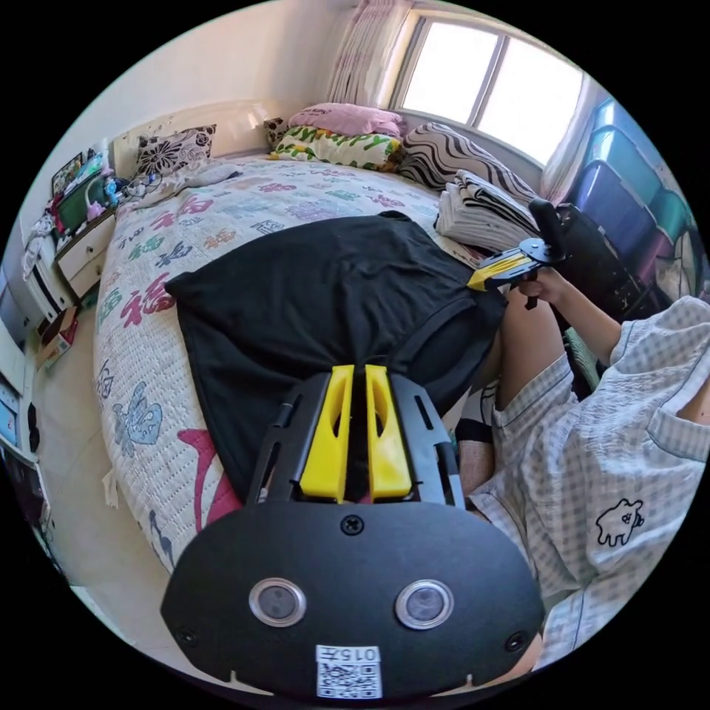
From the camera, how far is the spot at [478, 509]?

~27.8 centimetres

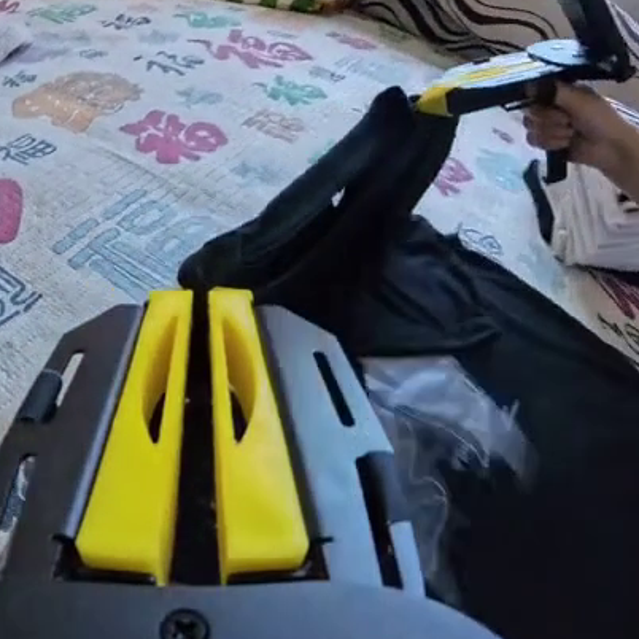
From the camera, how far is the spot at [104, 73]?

~60.2 centimetres

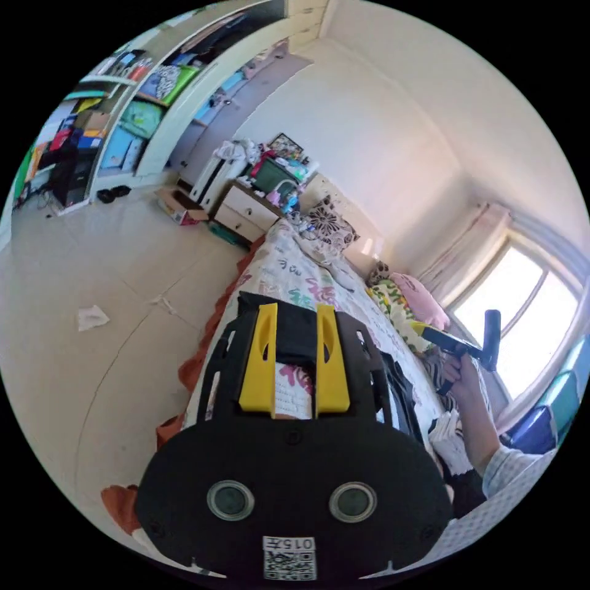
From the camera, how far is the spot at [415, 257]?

~225.8 centimetres

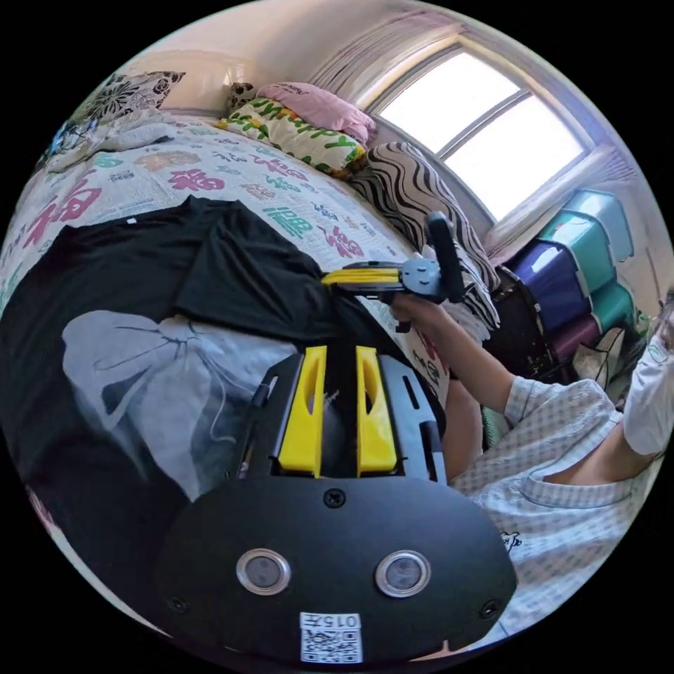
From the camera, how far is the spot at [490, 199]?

~102.7 centimetres

